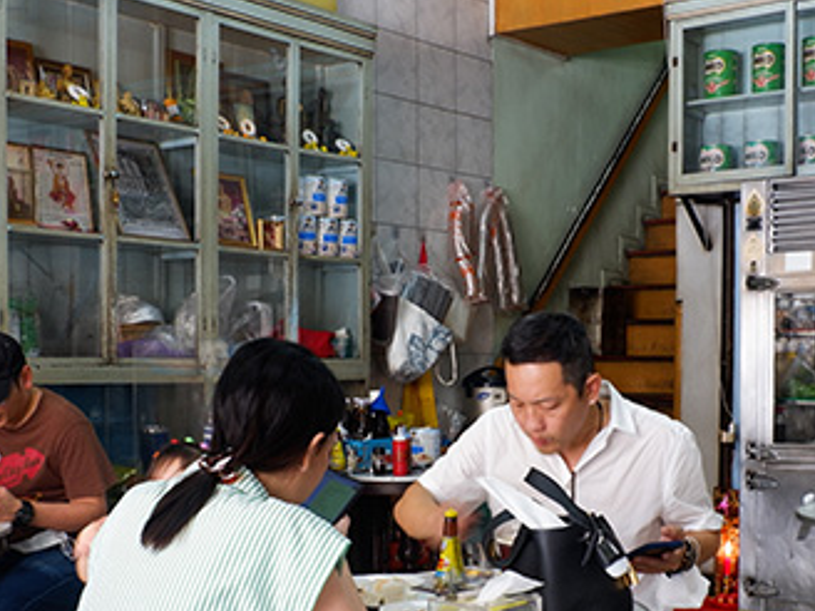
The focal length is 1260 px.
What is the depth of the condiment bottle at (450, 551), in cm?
279.5
